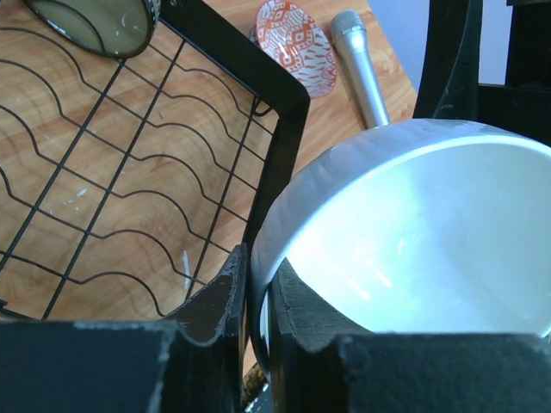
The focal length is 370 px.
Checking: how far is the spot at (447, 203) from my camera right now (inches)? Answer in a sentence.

Relative to the camera, the spot at (447, 203) sits at a depth of 6.3 in.

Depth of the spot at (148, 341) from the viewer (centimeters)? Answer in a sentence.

The z-distance from the camera to the spot at (148, 341) is 3.3 cm.

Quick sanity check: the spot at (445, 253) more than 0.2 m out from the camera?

No

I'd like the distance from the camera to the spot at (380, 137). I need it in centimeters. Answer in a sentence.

The spot at (380, 137) appears at a camera distance of 11.0 cm.

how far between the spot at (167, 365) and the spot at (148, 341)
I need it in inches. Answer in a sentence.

A straight line from the spot at (167, 365) to the spot at (148, 341) would be 0.1 in long.

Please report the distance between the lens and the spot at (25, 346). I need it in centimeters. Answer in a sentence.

From the viewpoint of this photo, the spot at (25, 346) is 3.2 cm away.

